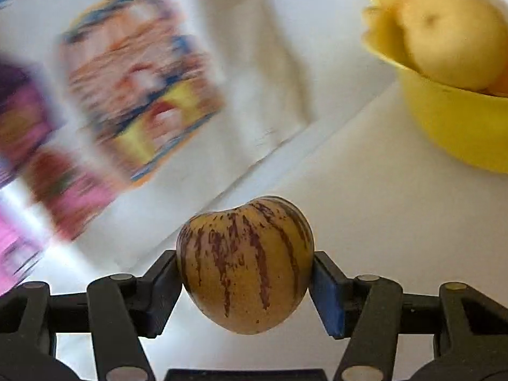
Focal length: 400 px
For a robot that picked up the striped fruit at pixel (245, 261), which way would it carry it to reach the yellow bowl at pixel (501, 135), left or right in the frame?
Right
Toward the striped fruit at pixel (245, 261) in the image: is the yellow bowl at pixel (501, 135) moved up or down?
Down
Seen from the camera, does the striped fruit at pixel (245, 261) have to move closer or farther to get over to the yellow bowl at pixel (501, 135)?
Farther
Is the gripper opening of 100 millimeters wide enough to fit around the striped fruit at pixel (245, 261)?
Yes
